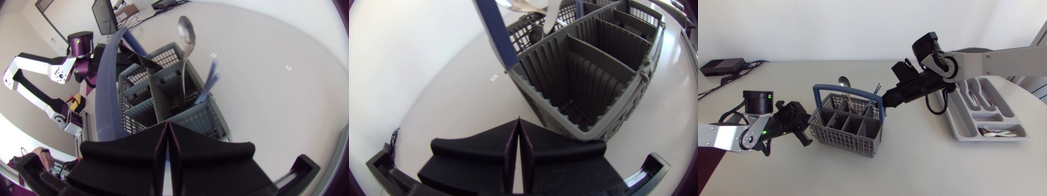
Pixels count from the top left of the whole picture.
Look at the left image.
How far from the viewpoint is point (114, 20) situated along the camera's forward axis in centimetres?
67.9

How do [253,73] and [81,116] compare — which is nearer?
[253,73]

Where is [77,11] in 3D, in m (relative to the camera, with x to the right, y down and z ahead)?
(-1.803, -1.589, 1.527)

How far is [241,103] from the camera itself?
236mm

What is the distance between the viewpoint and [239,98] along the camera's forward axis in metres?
0.24

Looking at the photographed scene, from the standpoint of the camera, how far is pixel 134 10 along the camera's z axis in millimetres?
1739

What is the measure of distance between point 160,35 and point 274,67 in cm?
50.3

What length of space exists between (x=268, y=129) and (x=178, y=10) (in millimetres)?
815

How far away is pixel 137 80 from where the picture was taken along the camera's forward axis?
12.20 inches

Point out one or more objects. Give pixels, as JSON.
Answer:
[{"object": "silver metal spoon", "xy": [185, 32]}]

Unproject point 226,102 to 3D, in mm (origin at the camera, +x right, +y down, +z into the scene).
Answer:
(126, 24, 254)

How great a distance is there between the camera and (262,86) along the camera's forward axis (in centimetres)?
23.1

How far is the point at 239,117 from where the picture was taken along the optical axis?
22.4 cm

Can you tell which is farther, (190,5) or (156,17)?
(156,17)

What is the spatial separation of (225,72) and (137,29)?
28.11 inches

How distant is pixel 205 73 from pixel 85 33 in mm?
326

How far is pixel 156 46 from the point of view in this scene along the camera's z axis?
0.51 meters

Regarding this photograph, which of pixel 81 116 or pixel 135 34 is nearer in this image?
pixel 81 116
